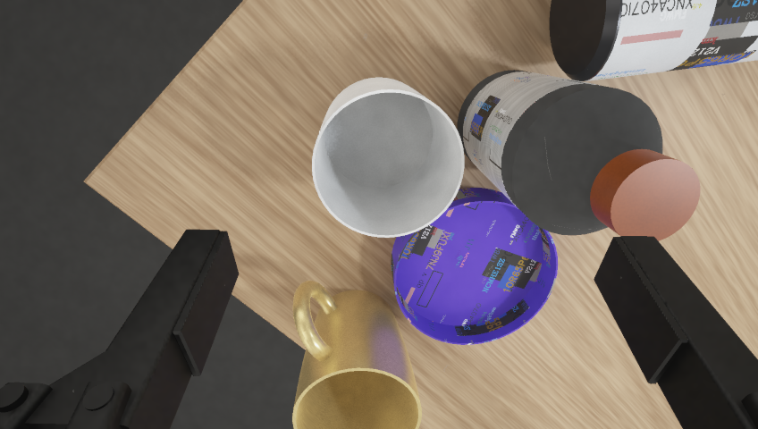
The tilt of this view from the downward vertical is 23 deg.
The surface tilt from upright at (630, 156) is 2 deg.
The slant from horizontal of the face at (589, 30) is 90 deg.
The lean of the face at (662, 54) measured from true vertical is 48 deg.
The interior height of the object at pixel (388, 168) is 0.07 meters.
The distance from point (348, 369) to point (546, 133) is 0.15 meters.
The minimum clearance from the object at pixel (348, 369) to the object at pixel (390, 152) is 0.06 meters.
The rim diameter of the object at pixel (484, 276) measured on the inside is 0.11 meters.
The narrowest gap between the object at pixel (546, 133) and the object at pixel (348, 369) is 0.11 meters.
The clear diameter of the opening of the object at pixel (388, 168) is 0.07 meters.
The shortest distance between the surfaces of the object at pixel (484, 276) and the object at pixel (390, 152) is 0.02 meters.
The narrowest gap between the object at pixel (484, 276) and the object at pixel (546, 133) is 0.01 meters.
